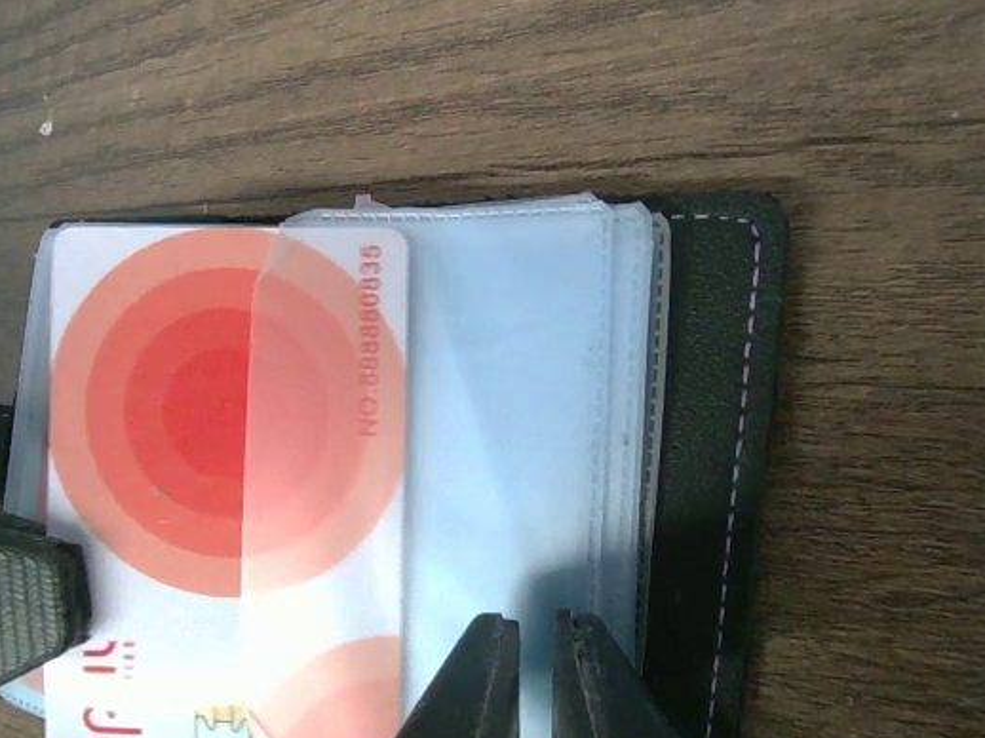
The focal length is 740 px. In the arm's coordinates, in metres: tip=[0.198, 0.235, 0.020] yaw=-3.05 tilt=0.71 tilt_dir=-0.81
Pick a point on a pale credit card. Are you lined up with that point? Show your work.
Pale credit card: pixel (225, 415)
Spot straight below the gripper: (537, 661)
Error right in the image ≈ -0.043 m
Error up in the image ≈ 0.032 m
Image right, in the arm's axes = (cos(yaw), sin(yaw)) = (cos(-3.05), sin(-3.05)) = (-0.996, -0.091)
Image up, in the arm's axes = (-sin(yaw), cos(yaw)) = (0.091, -0.996)
Move = error right × image right + error up × image up = -0.043 × (-0.996, -0.091) + 0.032 × (0.091, -0.996) = (0.046, -0.028) m
Goal = tip + move = (0.198, 0.235) + (0.046, -0.028) = (0.244, 0.207) m
Distance to move = √(0.046² + (-0.028)²) = 0.054 m
Lined up (within 0.02 m)? 0.054 ≥ 0.02, so no
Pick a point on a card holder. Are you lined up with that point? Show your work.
Card holder: pixel (719, 415)
Spot straight below the gripper: (537, 661)
Error right in the image ≈ 0.023 m
Error up in the image ≈ 0.031 m
Image right, in the arm's axes = (cos(yaw), sin(yaw)) = (cos(-3.05), sin(-3.05)) = (-0.996, -0.091)
Image up, in the arm's axes = (-sin(yaw), cos(yaw)) = (0.091, -0.996)
Move = error right × image right + error up × image up = 0.023 × (-0.996, -0.091) + 0.031 × (0.091, -0.996) = (-0.020, -0.033) m
Goal = tip + move = (0.198, 0.235) + (-0.020, -0.033) = (0.178, 0.202) m
Distance to move = √((-0.020)² + (-0.033)²) = 0.039 m
Lined up (within 0.02 m)? 0.039 ≥ 0.02, so no
